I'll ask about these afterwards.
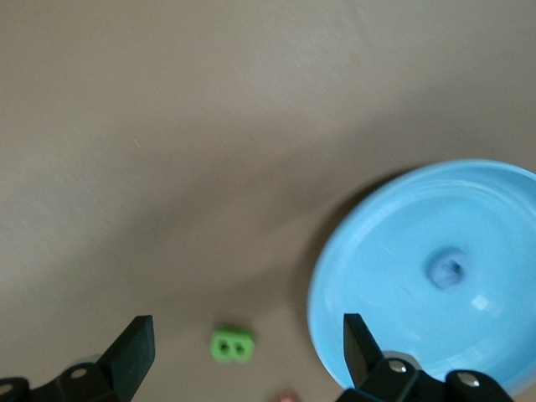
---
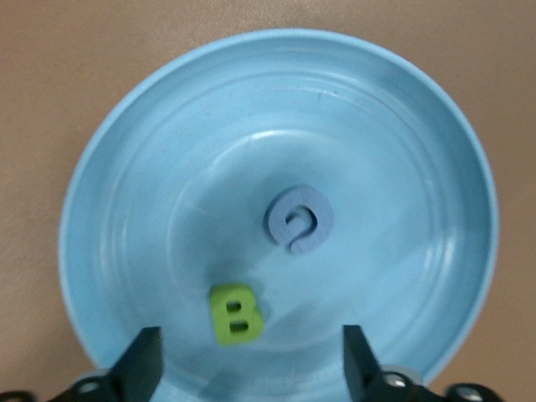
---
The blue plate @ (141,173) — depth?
About 166 mm.
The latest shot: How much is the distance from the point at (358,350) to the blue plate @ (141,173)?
About 117 mm.
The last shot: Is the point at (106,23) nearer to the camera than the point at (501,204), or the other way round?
The point at (106,23).
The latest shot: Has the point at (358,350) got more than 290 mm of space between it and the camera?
No.
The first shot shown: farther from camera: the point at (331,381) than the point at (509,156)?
Yes.
